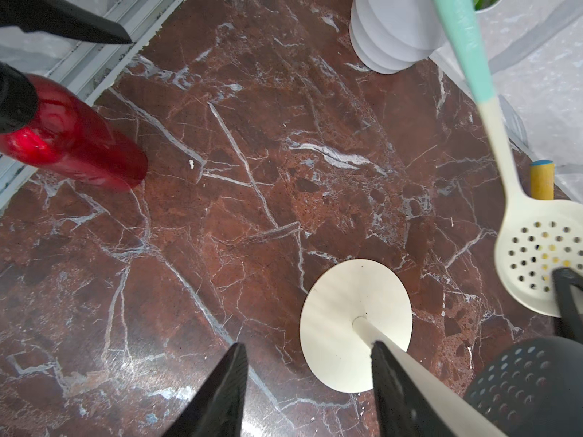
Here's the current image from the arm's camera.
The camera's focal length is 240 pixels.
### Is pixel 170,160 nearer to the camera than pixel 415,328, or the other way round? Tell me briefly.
Pixel 170,160, by the look of it.

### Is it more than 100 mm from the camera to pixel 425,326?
yes

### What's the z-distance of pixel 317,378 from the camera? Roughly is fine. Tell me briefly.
269 mm from the camera.

